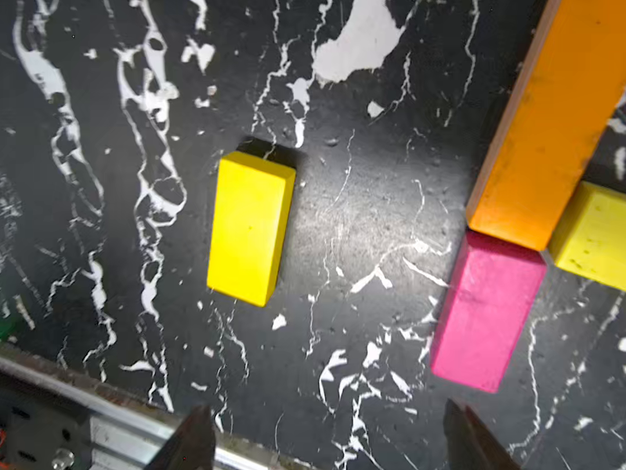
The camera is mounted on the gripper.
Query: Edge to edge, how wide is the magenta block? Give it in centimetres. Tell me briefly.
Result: 3.1 cm or so.
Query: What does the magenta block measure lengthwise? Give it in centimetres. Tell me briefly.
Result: About 6.2 cm.
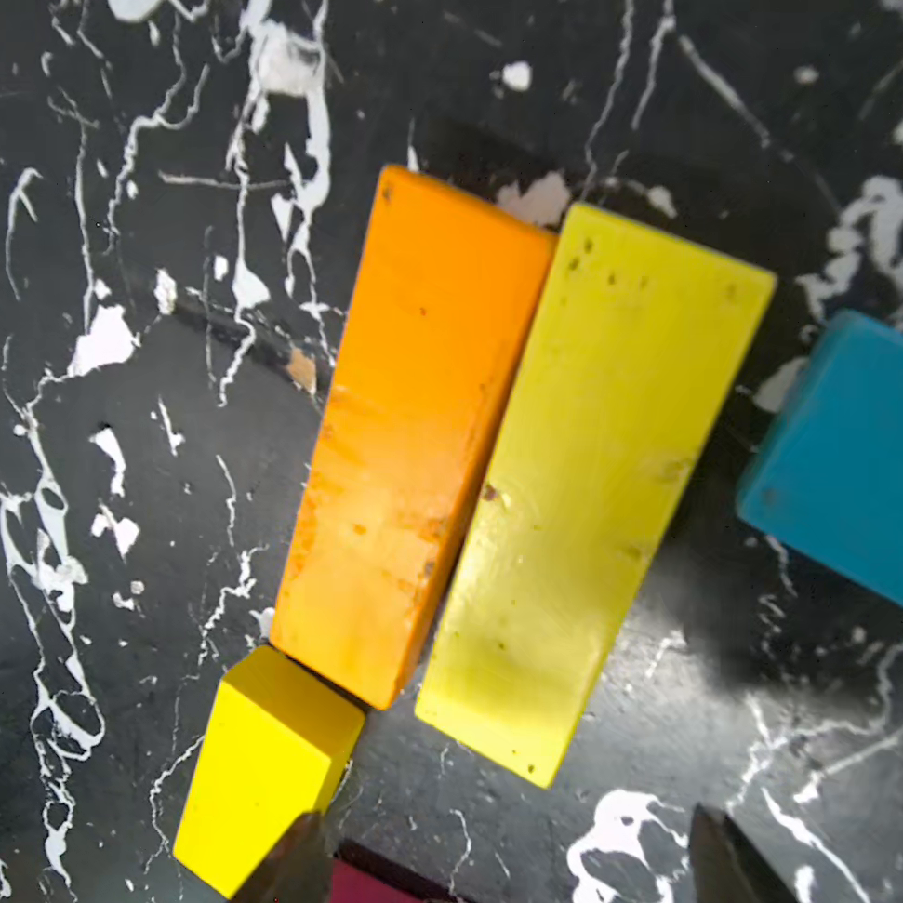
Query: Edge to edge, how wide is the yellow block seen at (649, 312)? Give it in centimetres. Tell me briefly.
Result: 2.9 cm or so.
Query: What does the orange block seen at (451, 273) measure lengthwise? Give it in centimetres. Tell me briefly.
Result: About 8.8 cm.
